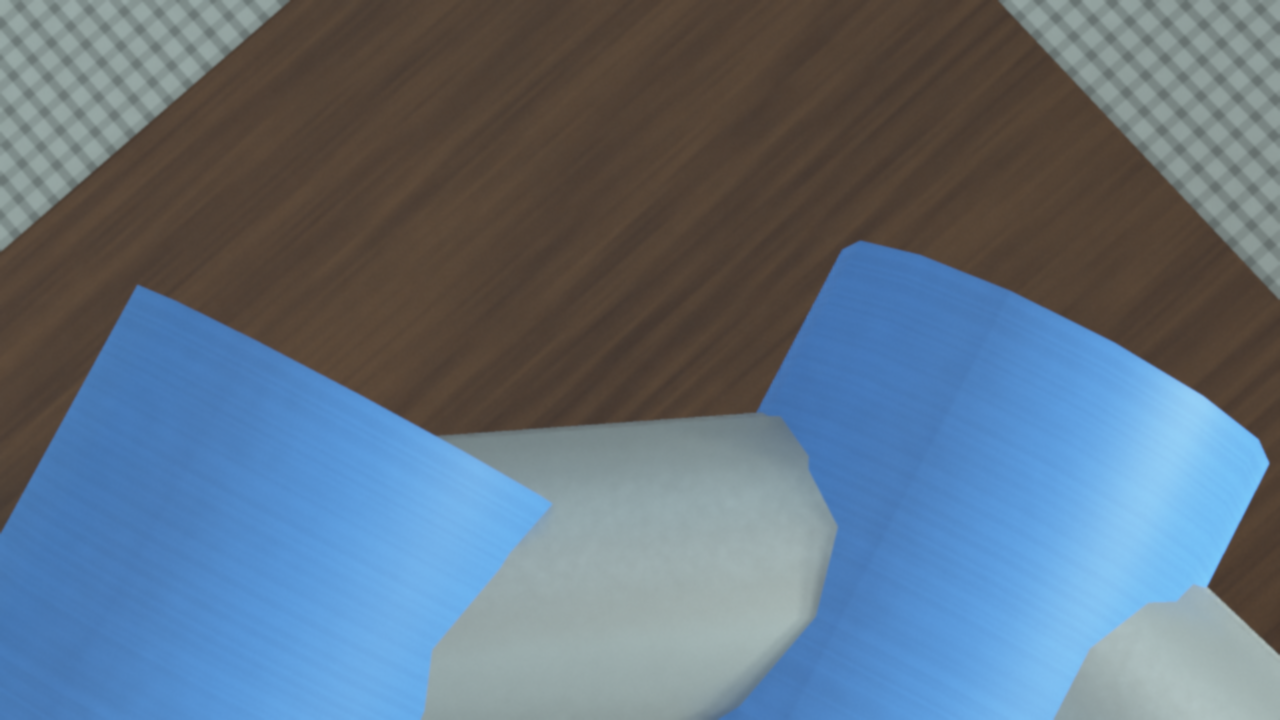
Of point (x=368, y=381) and point (x=144, y=566), the more remote from the camera is point (x=368, y=381).
Of point (x=495, y=594) and point (x=1270, y=14), the more remote from the camera is point (x=1270, y=14).
From the lens, point (x=431, y=583) is about 60.2 centimeters away.
The camera sees point (x=726, y=509) at a depth of 62.6 centimeters.
The depth of point (x=714, y=686) is 62.1 centimeters.
